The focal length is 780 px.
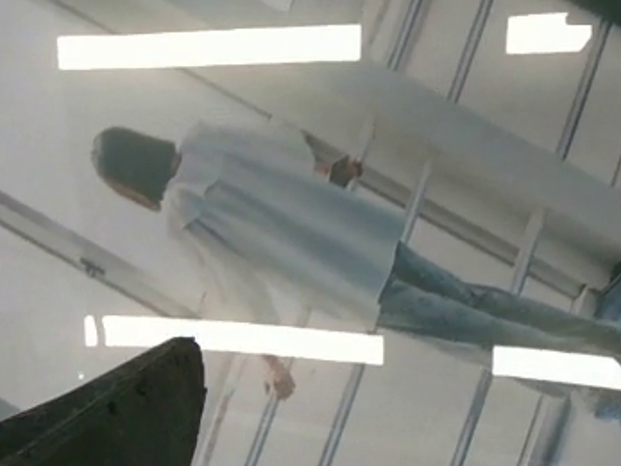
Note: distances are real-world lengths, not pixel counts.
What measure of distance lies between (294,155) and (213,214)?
34mm

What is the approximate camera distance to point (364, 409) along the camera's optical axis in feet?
0.817

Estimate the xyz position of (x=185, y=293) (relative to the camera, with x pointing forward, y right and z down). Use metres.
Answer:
(0.263, -0.040, 0.019)

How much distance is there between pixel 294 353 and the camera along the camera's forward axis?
0.830 ft

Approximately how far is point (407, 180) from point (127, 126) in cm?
9.2

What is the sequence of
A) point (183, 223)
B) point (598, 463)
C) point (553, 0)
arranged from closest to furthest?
point (553, 0) < point (598, 463) < point (183, 223)

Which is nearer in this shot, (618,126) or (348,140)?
(618,126)

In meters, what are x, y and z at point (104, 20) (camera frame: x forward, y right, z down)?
(0.248, -0.062, -0.065)

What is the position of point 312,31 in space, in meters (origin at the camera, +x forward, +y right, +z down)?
(0.224, 0.001, -0.058)

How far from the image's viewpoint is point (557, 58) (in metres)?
0.201

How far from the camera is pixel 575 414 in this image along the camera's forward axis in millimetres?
224

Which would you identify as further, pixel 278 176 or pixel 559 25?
pixel 278 176

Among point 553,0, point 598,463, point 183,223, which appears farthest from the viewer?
point 183,223

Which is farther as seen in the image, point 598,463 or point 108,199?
point 108,199

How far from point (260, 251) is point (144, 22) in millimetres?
78

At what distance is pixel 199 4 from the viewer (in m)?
0.236

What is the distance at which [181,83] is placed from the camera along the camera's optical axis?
244mm

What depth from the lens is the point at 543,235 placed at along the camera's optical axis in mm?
213

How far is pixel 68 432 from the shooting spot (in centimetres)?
10.0

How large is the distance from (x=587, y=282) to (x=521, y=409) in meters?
0.046

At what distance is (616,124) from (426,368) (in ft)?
0.304

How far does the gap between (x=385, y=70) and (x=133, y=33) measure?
3.17 inches

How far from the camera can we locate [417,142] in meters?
0.221
